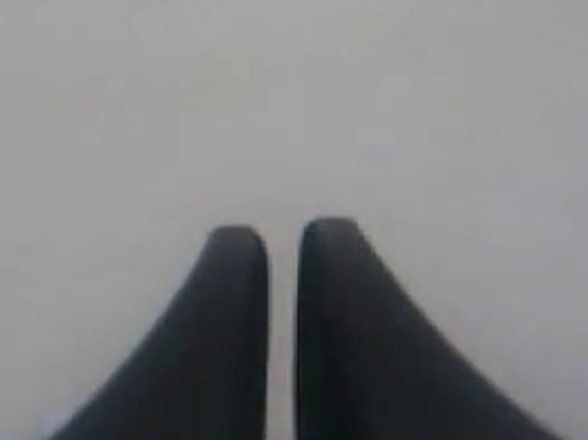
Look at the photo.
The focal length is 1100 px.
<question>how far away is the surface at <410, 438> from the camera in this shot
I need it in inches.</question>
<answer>3.0 in.</answer>
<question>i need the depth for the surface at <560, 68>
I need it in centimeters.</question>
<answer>28.1 cm.</answer>
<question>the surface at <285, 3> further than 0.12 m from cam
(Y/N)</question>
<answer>Y.</answer>
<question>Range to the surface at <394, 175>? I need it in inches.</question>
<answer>10.7 in.</answer>
